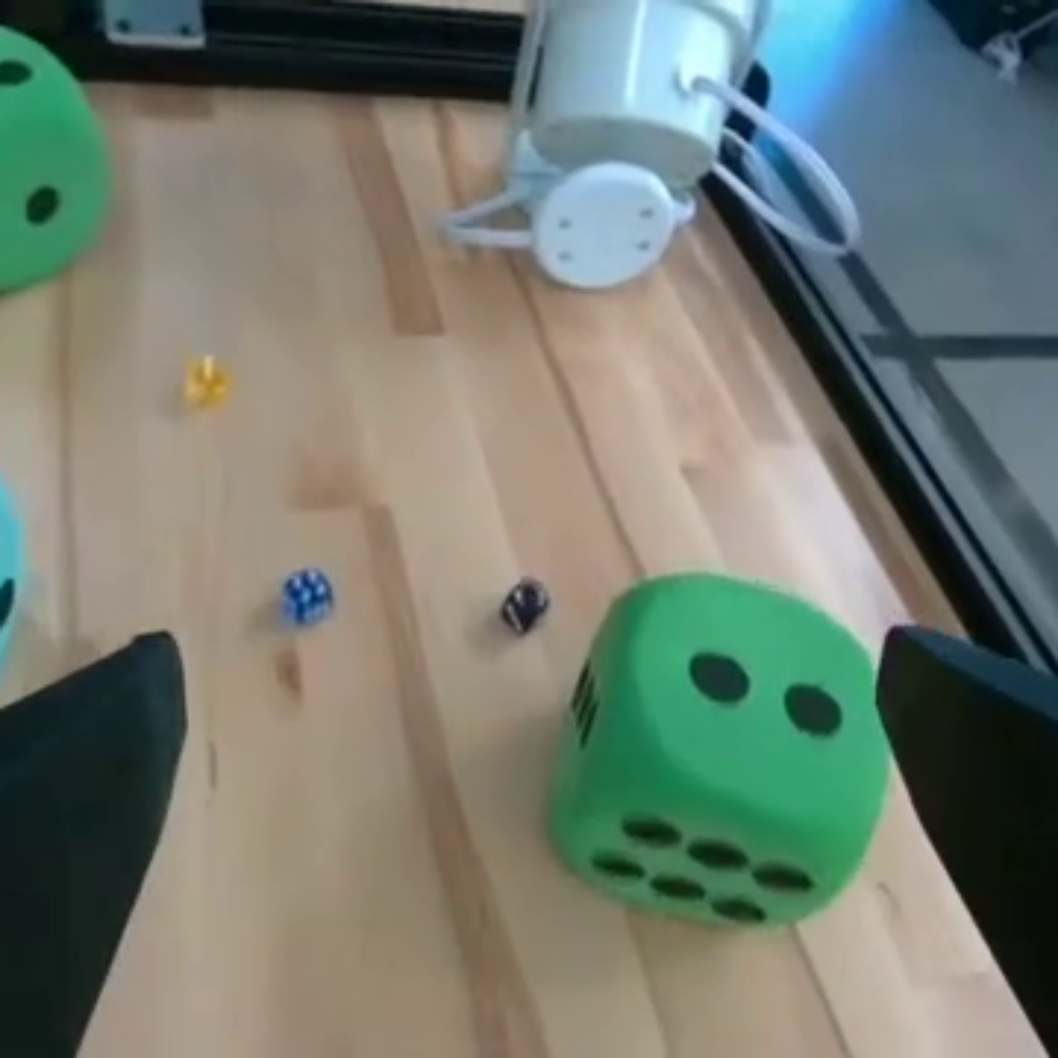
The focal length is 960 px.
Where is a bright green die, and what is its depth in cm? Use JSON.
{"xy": [724, 753], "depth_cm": 24.8}
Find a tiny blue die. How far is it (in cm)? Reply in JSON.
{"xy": [307, 586], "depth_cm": 33.3}
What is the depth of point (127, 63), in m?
0.51
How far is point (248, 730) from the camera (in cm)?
31.0
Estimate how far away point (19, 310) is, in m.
0.40
